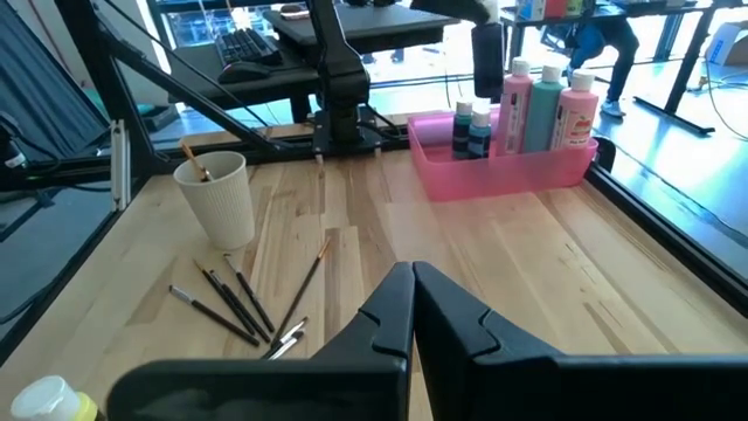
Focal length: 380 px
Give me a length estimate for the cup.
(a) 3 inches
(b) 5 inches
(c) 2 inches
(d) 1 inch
b
